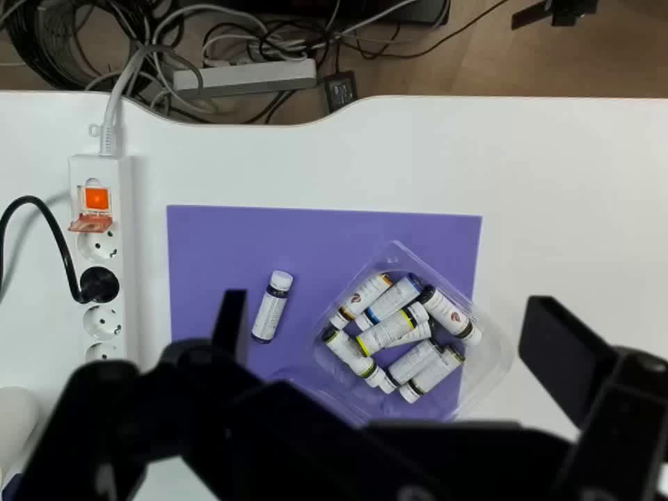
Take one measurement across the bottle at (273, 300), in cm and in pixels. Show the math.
Physical size ≈ 8.1 cm
Edges: (260, 342), (283, 271)
Size in the image = sqrt((283 - 260)^2 + (342 - 271)^2) = 75 px
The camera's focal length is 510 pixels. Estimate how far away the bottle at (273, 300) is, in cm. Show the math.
Depth = focal length * physical size / size in the image = 510 * 8.1 / 75 = 55.1 cm
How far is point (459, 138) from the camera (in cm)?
50.4
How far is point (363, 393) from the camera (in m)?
0.584
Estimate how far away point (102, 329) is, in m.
0.548
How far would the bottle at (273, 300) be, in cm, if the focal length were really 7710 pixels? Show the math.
Depth = focal length * physical size / size in the image = 7710 * 8.1 / 75 = 832.7 cm
